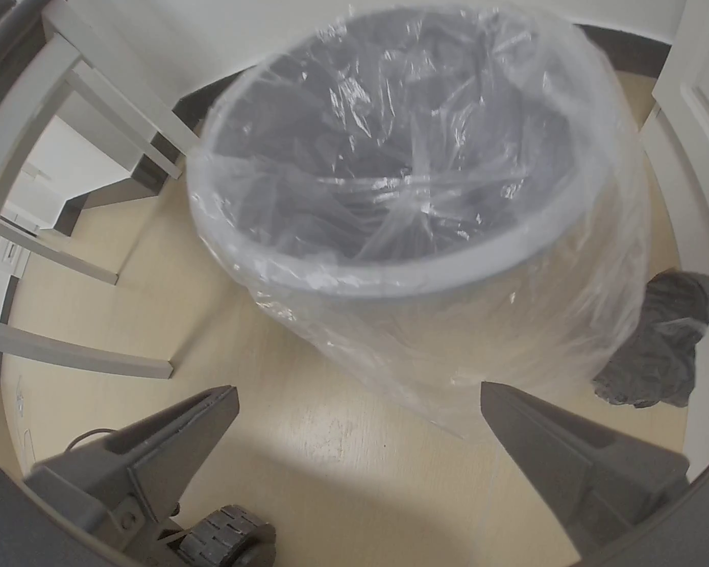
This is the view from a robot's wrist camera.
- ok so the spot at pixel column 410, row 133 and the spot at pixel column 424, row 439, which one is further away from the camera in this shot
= spot at pixel column 424, row 439
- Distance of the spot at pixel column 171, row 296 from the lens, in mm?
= 463
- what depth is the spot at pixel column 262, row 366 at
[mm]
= 357
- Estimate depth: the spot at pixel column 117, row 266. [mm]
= 583
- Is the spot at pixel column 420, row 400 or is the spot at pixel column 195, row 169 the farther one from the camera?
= spot at pixel column 420, row 400
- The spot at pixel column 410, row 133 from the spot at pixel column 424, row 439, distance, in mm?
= 309
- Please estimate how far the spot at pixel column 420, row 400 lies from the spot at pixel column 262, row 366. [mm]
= 217
